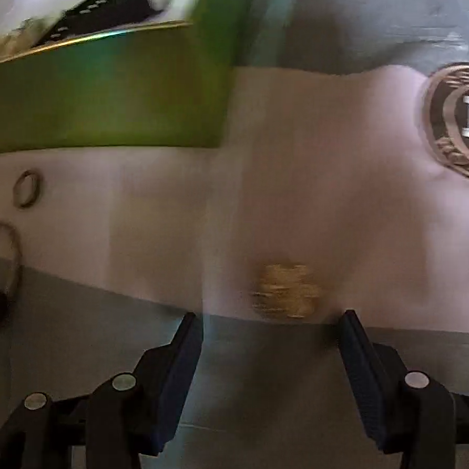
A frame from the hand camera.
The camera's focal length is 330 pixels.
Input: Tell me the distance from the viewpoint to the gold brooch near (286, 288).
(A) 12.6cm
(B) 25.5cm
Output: A
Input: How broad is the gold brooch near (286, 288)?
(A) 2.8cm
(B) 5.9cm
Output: A
